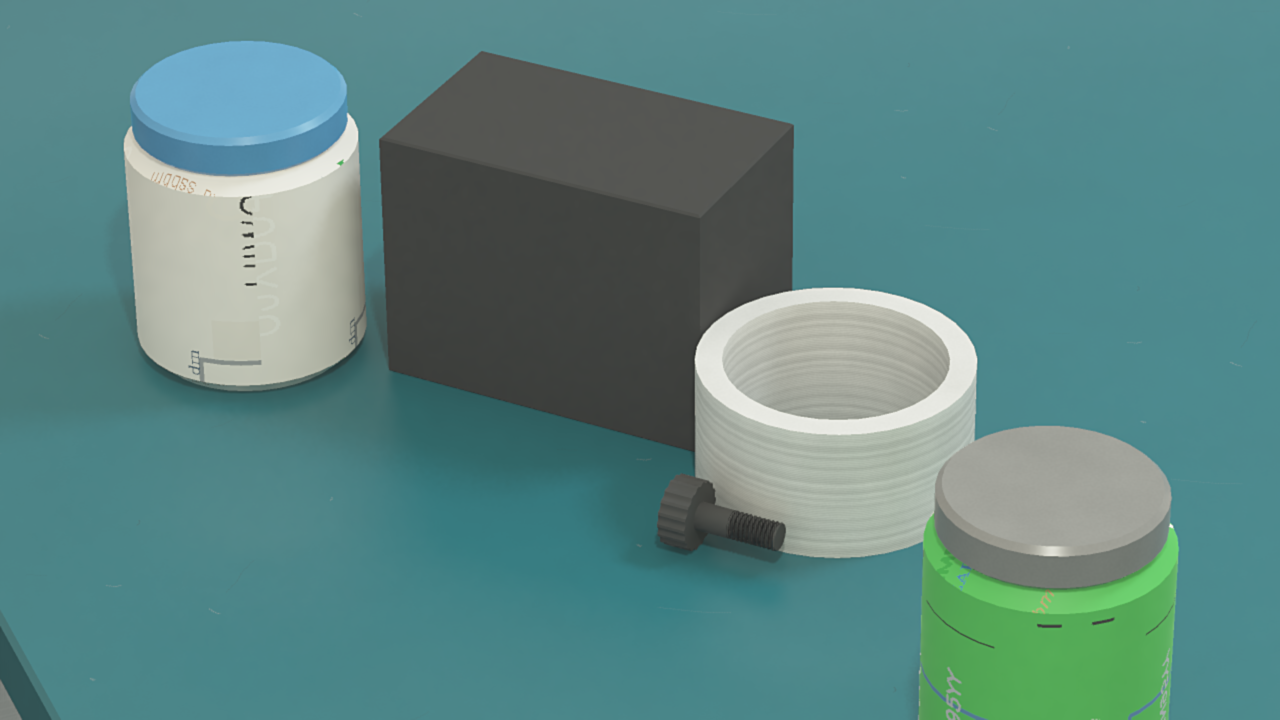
(1) So is the spot at (555, 259) further from the camera than 2 m, would you say?
Options: Yes | No
Solution: No
(2) What's the depth of the jar located at (245, 215) in this frame?
Options: 3.09 m | 0.83 m | 1.60 m
Solution: 1.60 m
(3) Is the bolt located at (703, 517) at less than 0.7 m from the camera?
Options: No | Yes
Solution: No
(4) What's the z-distance of the spot at (989, 335) from the camera?
Options: 1.67 m | 0.56 m | 0.96 m | 2.89 m
Solution: 1.67 m
(5) What's the depth to the spot at (321, 201)?
Options: 3.02 m | 1.61 m
Solution: 1.61 m
(6) Between the spot at (227, 51) and the spot at (989, 335), how far is it?
Options: 0.29 m | 0.03 m | 0.14 m | 0.07 m
Solution: 0.29 m
